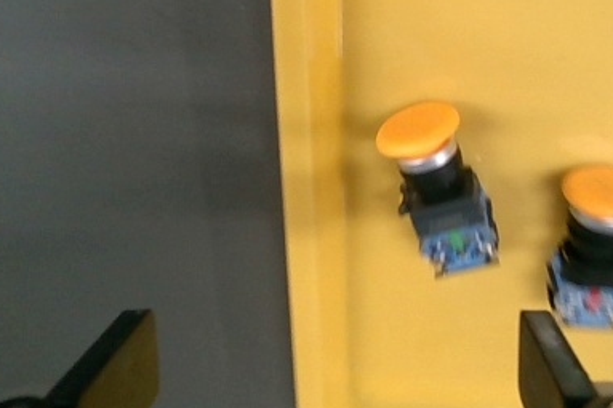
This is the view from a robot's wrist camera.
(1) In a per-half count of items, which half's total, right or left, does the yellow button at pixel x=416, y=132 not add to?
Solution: left
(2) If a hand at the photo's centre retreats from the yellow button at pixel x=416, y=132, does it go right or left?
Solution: left
